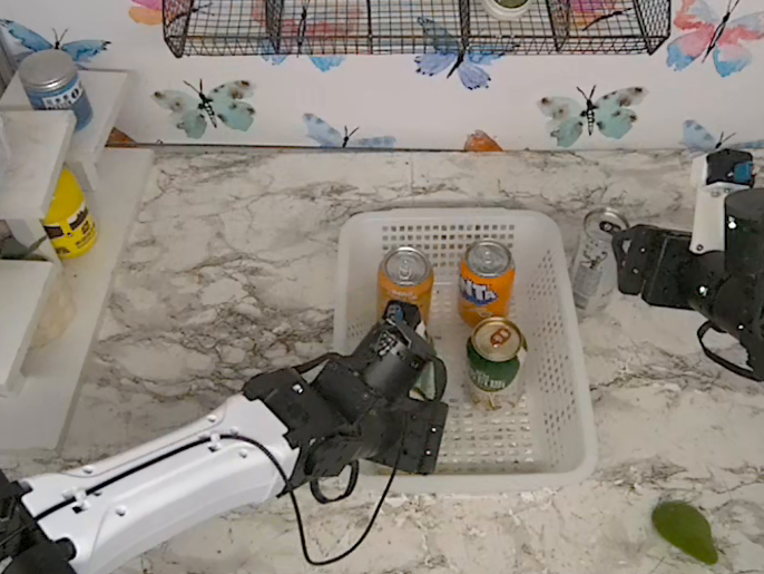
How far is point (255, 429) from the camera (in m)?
0.572
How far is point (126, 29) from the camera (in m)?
1.100
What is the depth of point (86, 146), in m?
1.026
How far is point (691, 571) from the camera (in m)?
0.855
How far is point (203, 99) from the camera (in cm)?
120.3
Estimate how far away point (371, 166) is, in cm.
122.7
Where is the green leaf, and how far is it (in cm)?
(679, 519), 87.8 cm
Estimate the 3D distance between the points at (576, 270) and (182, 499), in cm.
60.6
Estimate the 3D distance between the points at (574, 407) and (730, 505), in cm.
21.0
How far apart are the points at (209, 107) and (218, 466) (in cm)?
76.8
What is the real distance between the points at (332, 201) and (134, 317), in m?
0.308
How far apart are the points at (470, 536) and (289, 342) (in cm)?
31.7
